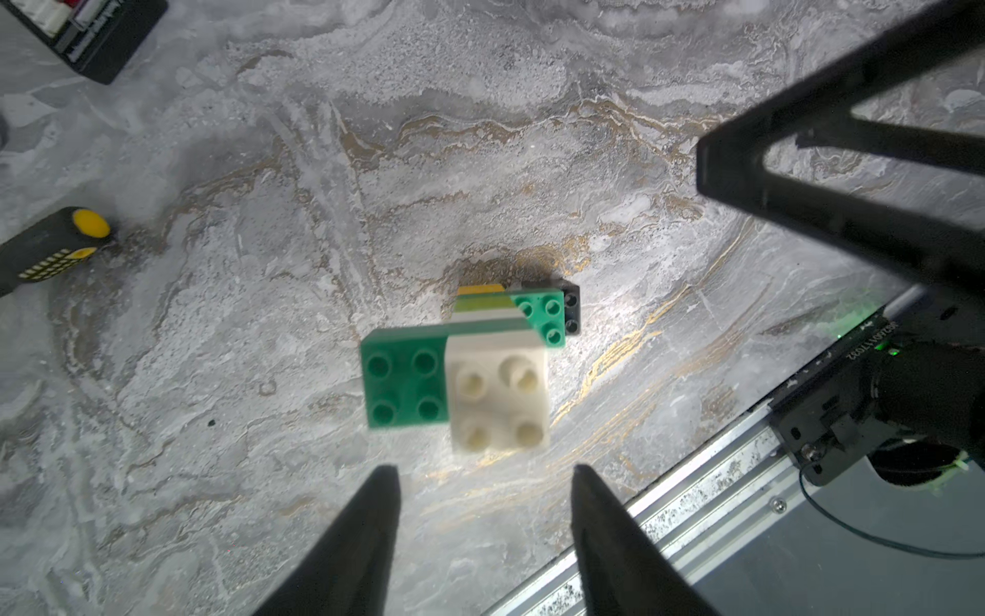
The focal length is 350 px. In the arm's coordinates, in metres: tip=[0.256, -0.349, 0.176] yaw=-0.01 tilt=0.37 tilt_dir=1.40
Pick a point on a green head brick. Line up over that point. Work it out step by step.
Green head brick: at (538, 302)
Where the gripper would land: (472, 339)
Error right in the image ≈ 0.042 m
Error up in the image ≈ 0.031 m
Image right, in the arm's axes = (cos(yaw), sin(yaw)) = (cos(-0.01), sin(-0.01)) = (1.000, -0.010)
Image up, in the arm's axes = (-sin(yaw), cos(yaw)) = (0.010, 1.000)
Move = error right × image right + error up × image up = 0.042 × (1.000, -0.010) + 0.031 × (0.010, 1.000) = (0.042, 0.031) m
New position = tip + move = (0.256, -0.349) + (0.042, 0.031) = (0.298, -0.318) m
Length of the move = √(0.042² + 0.031²) = 0.052 m
Lined up before the move (within 0.02 m)? 0.052 ≥ 0.02, so no
